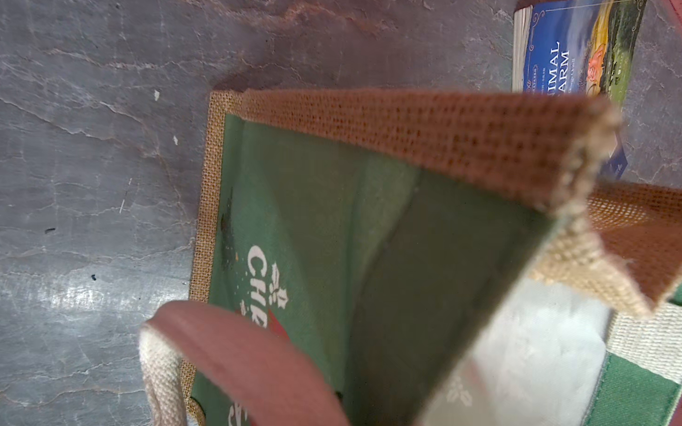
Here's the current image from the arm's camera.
Let me know whether point x=590, y=7 is farther from the camera than 200 millimetres. Yes or no?

Yes

Tell me the distance from the viewpoint to point x=289, y=76. Answer in millimeters. No need to be exact. Tell me briefly.

The image puts point x=289, y=76 at a depth of 255 millimetres.

camera distance: point x=200, y=264 less than point x=636, y=167? Yes or no?

Yes

Could you estimate how far point x=248, y=7 is from the camera? Answer in millimeters. No need to be exact. Use a full sentence.

Relative to the camera, point x=248, y=7 sits at a depth of 233 millimetres.

